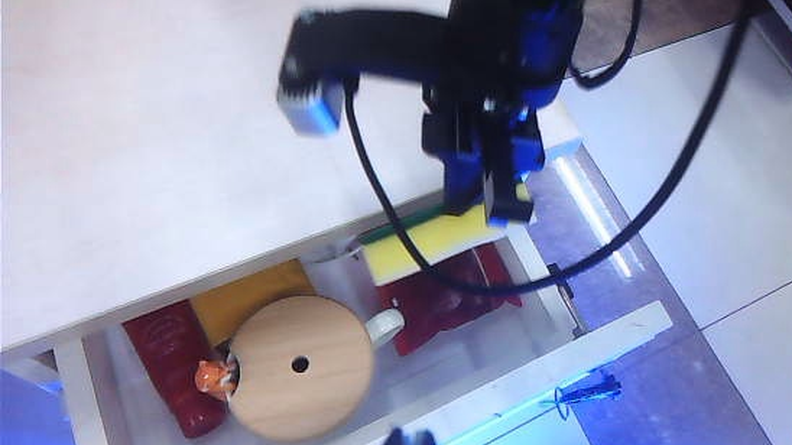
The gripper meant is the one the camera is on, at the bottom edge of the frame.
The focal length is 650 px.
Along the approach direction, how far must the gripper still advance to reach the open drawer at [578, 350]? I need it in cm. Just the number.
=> 28.9
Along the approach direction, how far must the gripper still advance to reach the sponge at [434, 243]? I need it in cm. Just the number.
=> 25.4
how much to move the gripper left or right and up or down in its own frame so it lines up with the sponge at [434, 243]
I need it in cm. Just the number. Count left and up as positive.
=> [1.7, -14.5]
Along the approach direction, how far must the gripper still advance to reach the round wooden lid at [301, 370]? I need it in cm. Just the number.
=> 27.8
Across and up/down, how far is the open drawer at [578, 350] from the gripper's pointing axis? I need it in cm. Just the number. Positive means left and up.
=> [-8.1, -26.4]
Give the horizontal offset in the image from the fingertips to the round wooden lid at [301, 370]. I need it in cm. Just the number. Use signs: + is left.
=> 11.8
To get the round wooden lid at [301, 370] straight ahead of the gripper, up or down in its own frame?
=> down
